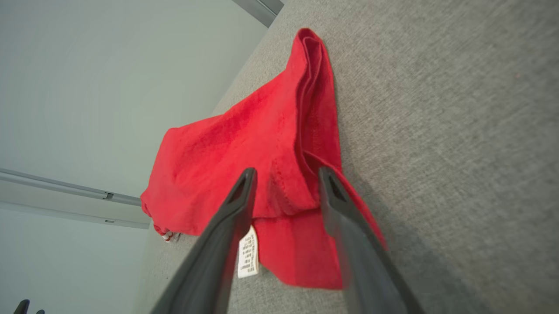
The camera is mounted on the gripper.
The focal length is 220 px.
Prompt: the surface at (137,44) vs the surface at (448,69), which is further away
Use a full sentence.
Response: Ranking the surface at (137,44) and the surface at (448,69) by depth, the farther comes out as the surface at (137,44).

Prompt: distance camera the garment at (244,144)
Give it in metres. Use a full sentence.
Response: The image puts the garment at (244,144) at a depth of 0.180 metres.

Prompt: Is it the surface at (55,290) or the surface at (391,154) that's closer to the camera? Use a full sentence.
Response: Looking at the surface at (55,290) and the surface at (391,154), what sits nearer the lens is the surface at (391,154).

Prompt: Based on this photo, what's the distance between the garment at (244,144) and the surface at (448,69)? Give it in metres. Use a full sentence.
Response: The vector from the garment at (244,144) to the surface at (448,69) has a length of 0.138 metres.

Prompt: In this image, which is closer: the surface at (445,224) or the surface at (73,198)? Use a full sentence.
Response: Weighing the surface at (445,224) against the surface at (73,198) for camera distance, the nearer is the surface at (445,224).

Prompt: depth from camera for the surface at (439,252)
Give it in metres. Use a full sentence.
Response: The image puts the surface at (439,252) at a depth of 0.075 metres.

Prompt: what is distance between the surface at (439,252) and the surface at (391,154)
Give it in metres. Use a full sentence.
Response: A string stretched from the surface at (439,252) to the surface at (391,154) would measure 0.042 metres.

